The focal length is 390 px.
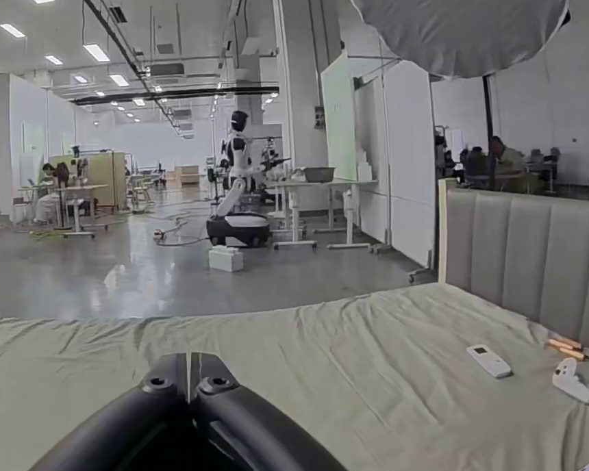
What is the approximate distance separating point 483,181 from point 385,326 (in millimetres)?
3893

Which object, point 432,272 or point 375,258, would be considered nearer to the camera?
point 432,272

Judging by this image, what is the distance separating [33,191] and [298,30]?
215.98 inches

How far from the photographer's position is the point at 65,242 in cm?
475.6

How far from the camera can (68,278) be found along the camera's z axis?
3202 mm

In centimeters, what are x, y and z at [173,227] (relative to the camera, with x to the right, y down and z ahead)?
(-183.5, -10.6, 575.5)

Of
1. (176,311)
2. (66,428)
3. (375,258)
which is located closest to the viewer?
(66,428)

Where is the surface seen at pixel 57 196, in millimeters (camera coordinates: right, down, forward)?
(-3978, -611, 5721)

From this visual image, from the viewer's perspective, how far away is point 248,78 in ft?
26.136

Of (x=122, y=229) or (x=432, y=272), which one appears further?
(x=122, y=229)

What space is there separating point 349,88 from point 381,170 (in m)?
0.993

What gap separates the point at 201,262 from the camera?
383.8 cm

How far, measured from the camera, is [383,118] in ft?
12.583

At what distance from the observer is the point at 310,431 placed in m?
0.675

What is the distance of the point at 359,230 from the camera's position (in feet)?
16.890

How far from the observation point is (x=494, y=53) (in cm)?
128.0

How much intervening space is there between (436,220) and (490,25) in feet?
6.407

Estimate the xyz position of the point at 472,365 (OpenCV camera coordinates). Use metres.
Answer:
(0.436, 0.310, 0.866)

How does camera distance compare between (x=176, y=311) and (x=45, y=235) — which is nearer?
(x=176, y=311)

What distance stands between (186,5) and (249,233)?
638.9cm

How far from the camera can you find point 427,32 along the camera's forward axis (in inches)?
51.79

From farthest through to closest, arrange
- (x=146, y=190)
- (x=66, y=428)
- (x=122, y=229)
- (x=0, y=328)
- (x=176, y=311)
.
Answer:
(x=146, y=190)
(x=122, y=229)
(x=176, y=311)
(x=0, y=328)
(x=66, y=428)

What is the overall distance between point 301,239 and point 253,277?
5.265 feet
